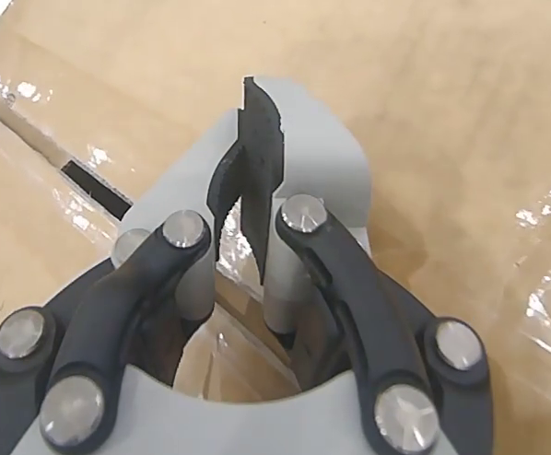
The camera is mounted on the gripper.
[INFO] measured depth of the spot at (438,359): 74 mm
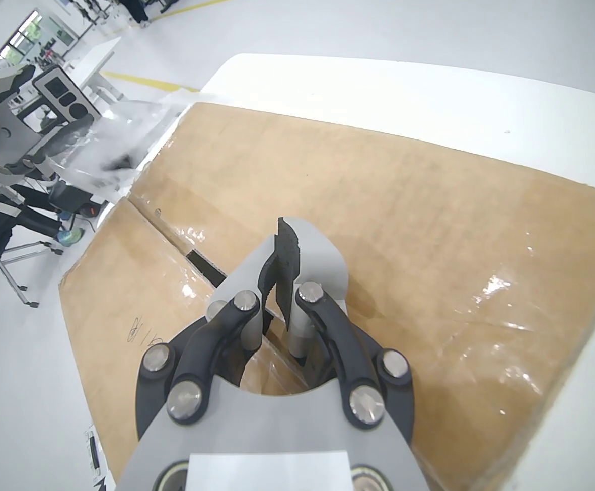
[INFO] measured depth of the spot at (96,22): 3772 mm
